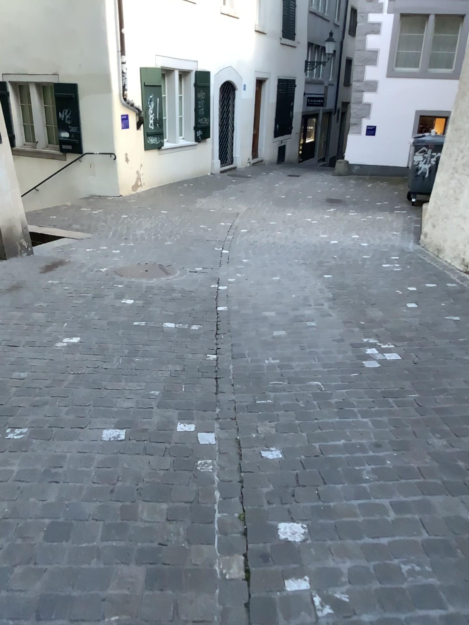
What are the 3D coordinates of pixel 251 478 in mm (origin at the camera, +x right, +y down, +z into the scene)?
(75, 719, 2160)

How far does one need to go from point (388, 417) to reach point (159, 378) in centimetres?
132

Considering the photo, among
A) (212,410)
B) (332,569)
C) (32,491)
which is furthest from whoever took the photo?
(212,410)

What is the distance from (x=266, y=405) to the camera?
281cm

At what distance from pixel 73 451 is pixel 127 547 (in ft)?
2.14

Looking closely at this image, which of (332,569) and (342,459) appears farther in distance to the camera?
(342,459)

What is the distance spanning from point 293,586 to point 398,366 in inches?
77.0

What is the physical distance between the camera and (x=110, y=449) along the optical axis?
231cm

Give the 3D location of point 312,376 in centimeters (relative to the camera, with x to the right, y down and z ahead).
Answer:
(49, 43, 319)

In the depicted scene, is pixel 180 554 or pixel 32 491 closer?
pixel 180 554

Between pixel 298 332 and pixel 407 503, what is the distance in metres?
2.05

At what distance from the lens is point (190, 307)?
14.9ft

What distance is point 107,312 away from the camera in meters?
4.27

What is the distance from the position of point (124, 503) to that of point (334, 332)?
2366 mm

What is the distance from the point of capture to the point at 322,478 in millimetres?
2156

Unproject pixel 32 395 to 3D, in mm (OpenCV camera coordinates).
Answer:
(-1077, 480, 2773)

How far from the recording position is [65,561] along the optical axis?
1.67 metres

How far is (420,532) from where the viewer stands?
185 centimetres

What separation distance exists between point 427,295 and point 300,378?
7.45ft

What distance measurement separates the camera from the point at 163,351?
3520 mm

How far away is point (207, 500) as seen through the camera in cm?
202

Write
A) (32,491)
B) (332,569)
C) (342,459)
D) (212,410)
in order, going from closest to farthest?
1. (332,569)
2. (32,491)
3. (342,459)
4. (212,410)
